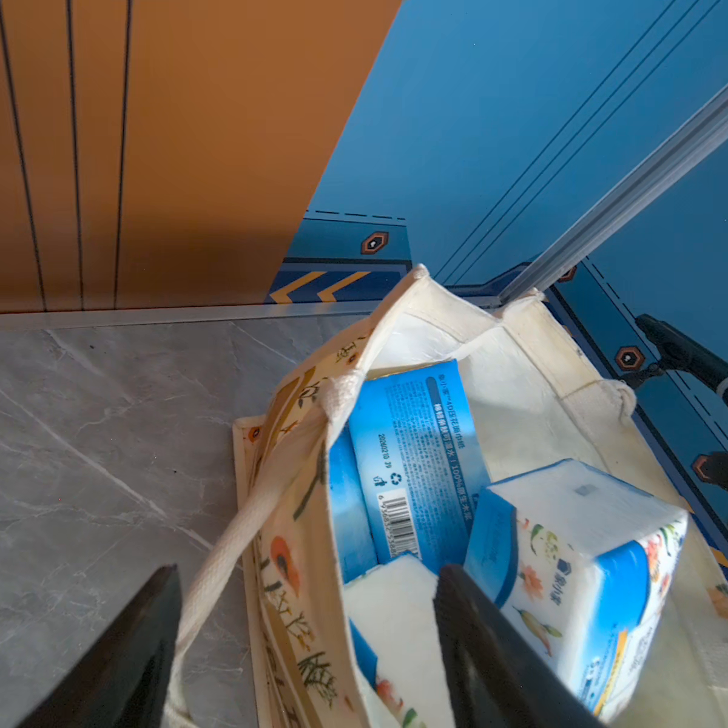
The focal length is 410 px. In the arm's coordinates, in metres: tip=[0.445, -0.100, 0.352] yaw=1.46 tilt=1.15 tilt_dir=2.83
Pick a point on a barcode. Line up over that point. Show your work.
Barcode: pixel (395, 504)
Where the gripper would land: (158, 654)
Error right in the image ≈ 0.121 m
Error up in the image ≈ 0.076 m
Image right, in the arm's axes = (cos(yaw), sin(yaw)) = (cos(1.46), sin(1.46)) = (0.111, 0.994)
Image up, in the arm's axes = (-sin(yaw), cos(yaw)) = (-0.994, 0.111)
Move = error right * image right + error up * image up = 0.121 * (0.111, 0.994) + 0.076 * (-0.994, 0.111) = (-0.062, 0.129) m
Target = tip + move = (0.445, -0.100) + (-0.062, 0.129) = (0.383, 0.029) m
Length of the move = sqrt((-0.062)^2 + 0.129^2) = 0.143 m
Lined up before moving (within 0.02 m)? 0.143 >= 0.02, so no
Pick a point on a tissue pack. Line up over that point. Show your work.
Tissue pack: pixel (573, 552)
Where the gripper would land: (158, 654)
Error right in the image ≈ 0.157 m
Error up in the image ≈ 0.030 m
Image right, in the arm's axes = (cos(yaw), sin(yaw)) = (cos(1.46), sin(1.46)) = (0.111, 0.994)
Image up, in the arm's axes = (-sin(yaw), cos(yaw)) = (-0.994, 0.111)
Move = error right * image right + error up * image up = 0.157 * (0.111, 0.994) + 0.030 * (-0.994, 0.111) = (-0.012, 0.159) m
Target = tip + move = (0.445, -0.100) + (-0.012, 0.159) = (0.433, 0.059) m
Length of the move = sqrt((-0.012)^2 + 0.159^2) = 0.159 m
Lined up before moving (within 0.02 m)? 0.159 >= 0.02, so no
